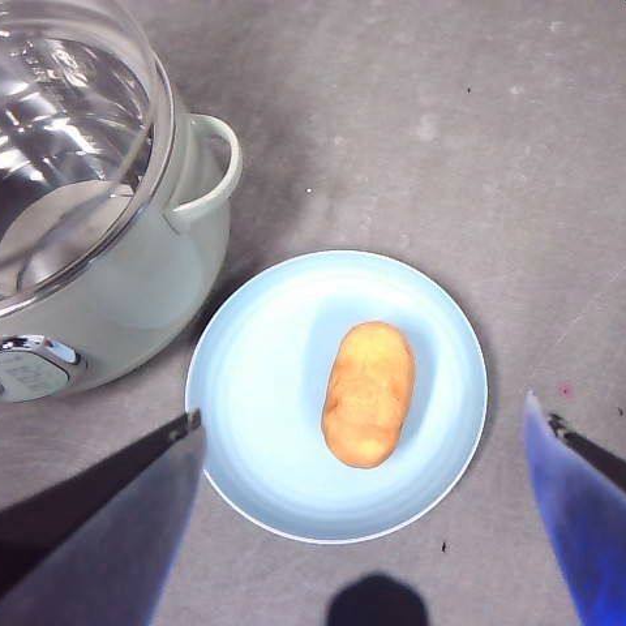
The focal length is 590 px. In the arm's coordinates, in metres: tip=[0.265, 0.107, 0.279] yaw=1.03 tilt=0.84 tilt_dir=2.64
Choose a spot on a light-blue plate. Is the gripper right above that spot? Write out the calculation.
Light-blue plate: pixel (266, 351)
Going straight down, the gripper lands at: (376, 543)
Offset right in the image ≈ -0.079 m
Offset up in the image ≈ 0.125 m
Image right, in the arm's axes = (cos(yaw), sin(yaw)) = (cos(1.03), sin(1.03)) = (0.515, 0.857)
Image up, in the arm's axes = (-sin(yaw), cos(yaw)) = (-0.857, 0.515)
Move = offset right · image right + offset up · image up = -0.079 · (0.515, 0.857) + 0.125 · (-0.857, 0.515) = (-0.148, -0.003) m
Goal = tip + move = (0.265, 0.107) + (-0.148, -0.003) = (0.117, 0.104) m
Length of the move = √((-0.148)² + (-0.003)²) = 0.148 m
Lined up (within 0.02 m)? 0.148 ≥ 0.02, so no
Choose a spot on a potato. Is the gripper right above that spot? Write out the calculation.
Potato: pixel (373, 371)
Going straight down, the gripper lands at: (376, 543)
Offset right in the image ≈ -0.001 m
Offset up in the image ≈ 0.091 m
Image right, in the arm's axes = (cos(yaw), sin(yaw)) = (cos(1.03), sin(1.03)) = (0.515, 0.857)
Image up, in the arm's axes = (-sin(yaw), cos(yaw)) = (-0.857, 0.515)
Move = offset right · image right + offset up · image up = -0.001 · (0.515, 0.857) + 0.091 · (-0.857, 0.515) = (-0.079, 0.046) m
Goal = tip + move = (0.265, 0.107) + (-0.079, 0.046) = (0.186, 0.153) m
Length of the move = √((-0.079)² + 0.046²) = 0.091 m
Lined up (within 0.02 m)? 0.091 ≥ 0.02, so no
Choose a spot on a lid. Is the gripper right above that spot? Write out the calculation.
Lid: pixel (51, 84)
Going straight down, the gripper lands at: (376, 543)
Offset right in the image ≈ -0.228 m
Offset up in the image ≈ 0.288 m
Image right, in the arm's axes = (cos(yaw), sin(yaw)) = (cos(1.03), sin(1.03)) = (0.515, 0.857)
Image up, in the arm's axes = (-sin(yaw), cos(yaw)) = (-0.857, 0.515)
Move = offset right · image right + offset up · image up = -0.228 · (0.515, 0.857) + 0.288 · (-0.857, 0.515) = (-0.364, -0.047) m
Goal = tip + move = (0.265, 0.107) + (-0.364, -0.047) = (-0.099, 0.060) m
Length of the move = √((-0.364)² + (-0.047)²) = 0.367 m
Lined up (within 0.02 m)? 0.367 ≥ 0.02, so no
